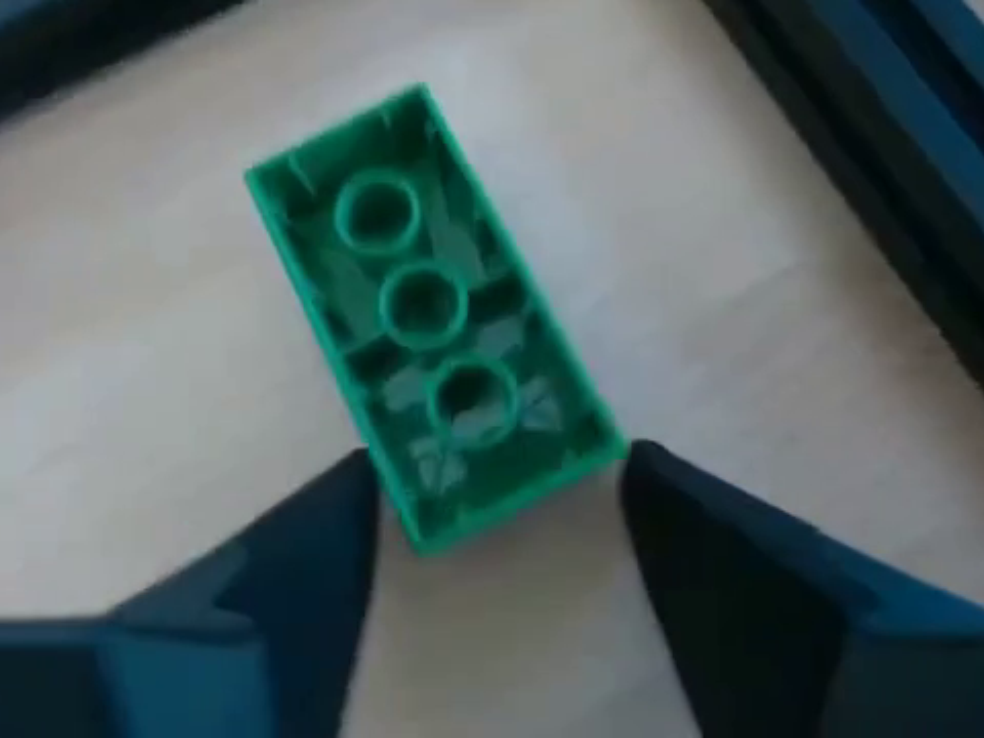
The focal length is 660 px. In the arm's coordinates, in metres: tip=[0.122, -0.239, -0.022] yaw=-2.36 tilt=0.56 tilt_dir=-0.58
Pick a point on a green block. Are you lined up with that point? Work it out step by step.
Green block: pixel (425, 343)
Going straight down, the gripper lands at: (511, 478)
Offset right in the picture ≈ -0.011 m
Offset up in the picture ≈ 0.018 m
Picture right, in the arm's axes = (cos(yaw), sin(yaw)) = (cos(-2.36), sin(-2.36)) = (-0.710, -0.704)
Picture up, in the arm's axes = (-sin(yaw), cos(yaw)) = (0.704, -0.710)
Move = offset right × picture right + offset up × picture up = -0.011 × (-0.710, -0.704) + 0.018 × (0.704, -0.710) = (0.020, -0.005) m
New position = tip + move = (0.122, -0.239) + (0.020, -0.005) = (0.142, -0.244) m
Distance to move = √(0.020² + (-0.005)²) = 0.021 m
Lined up (within 0.02 m)? 0.021 ≥ 0.02, so no
